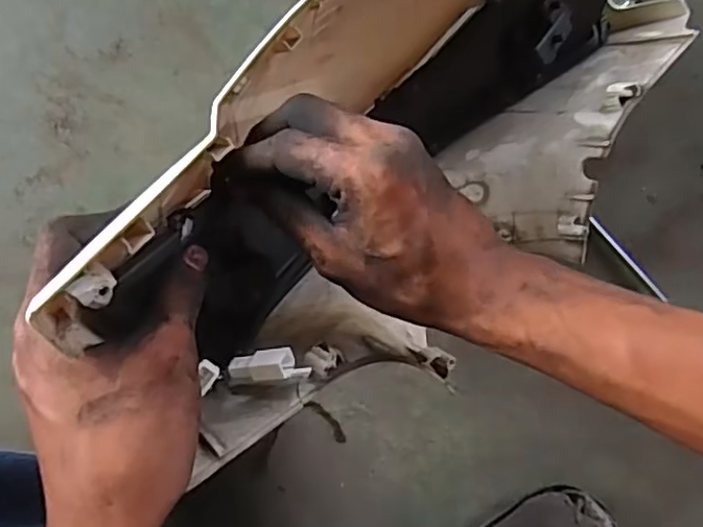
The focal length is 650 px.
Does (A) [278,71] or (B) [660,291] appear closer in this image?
(A) [278,71]

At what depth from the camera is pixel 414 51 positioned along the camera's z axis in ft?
1.468

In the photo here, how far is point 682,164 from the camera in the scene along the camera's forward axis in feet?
1.635

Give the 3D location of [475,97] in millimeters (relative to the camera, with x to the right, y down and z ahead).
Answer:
(91, -123, 472)

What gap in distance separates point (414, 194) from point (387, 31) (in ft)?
0.631

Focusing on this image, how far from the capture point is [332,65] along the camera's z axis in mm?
419

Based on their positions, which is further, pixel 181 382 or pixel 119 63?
pixel 119 63

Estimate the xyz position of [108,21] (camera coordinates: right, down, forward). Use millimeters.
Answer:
(-200, -200, 521)

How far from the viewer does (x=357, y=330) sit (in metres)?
0.361

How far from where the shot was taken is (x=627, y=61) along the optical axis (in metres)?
0.440

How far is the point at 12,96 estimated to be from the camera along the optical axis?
1.748 ft

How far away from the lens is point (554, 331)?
27.6 centimetres

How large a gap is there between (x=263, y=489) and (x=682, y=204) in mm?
400

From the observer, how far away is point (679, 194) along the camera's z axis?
0.498 m

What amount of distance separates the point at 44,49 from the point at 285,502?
0.423 metres

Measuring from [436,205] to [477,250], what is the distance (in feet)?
0.100

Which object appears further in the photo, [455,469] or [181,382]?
[455,469]

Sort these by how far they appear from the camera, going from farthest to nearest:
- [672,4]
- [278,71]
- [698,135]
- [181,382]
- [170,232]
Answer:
[698,135]
[672,4]
[278,71]
[170,232]
[181,382]

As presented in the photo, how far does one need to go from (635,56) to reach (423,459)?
34.1 cm

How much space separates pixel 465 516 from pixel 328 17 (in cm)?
39.2

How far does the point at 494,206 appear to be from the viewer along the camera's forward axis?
455mm

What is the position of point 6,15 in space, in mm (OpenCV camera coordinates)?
(-287, -208, 526)

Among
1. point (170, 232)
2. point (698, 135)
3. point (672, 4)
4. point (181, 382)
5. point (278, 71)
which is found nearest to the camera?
point (181, 382)
